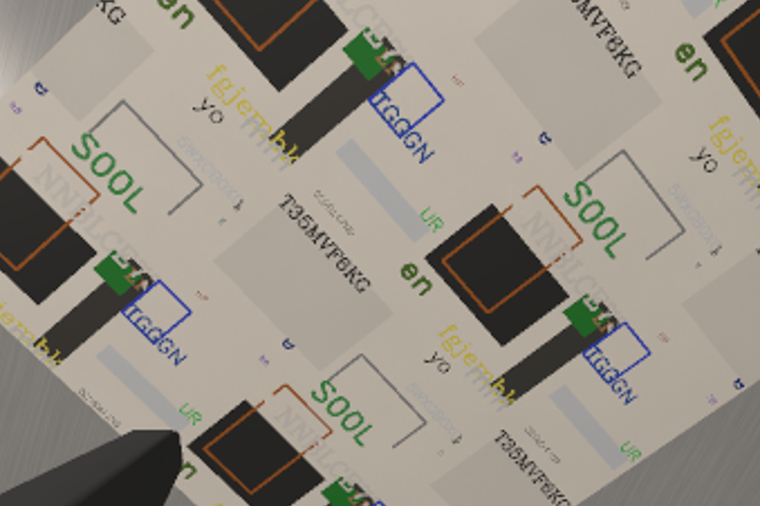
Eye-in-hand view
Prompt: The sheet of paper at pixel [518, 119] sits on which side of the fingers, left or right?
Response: right

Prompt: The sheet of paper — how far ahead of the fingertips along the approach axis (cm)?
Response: 11.0 cm

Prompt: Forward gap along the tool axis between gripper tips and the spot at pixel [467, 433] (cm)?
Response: 10.6 cm

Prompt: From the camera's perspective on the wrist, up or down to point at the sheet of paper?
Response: up

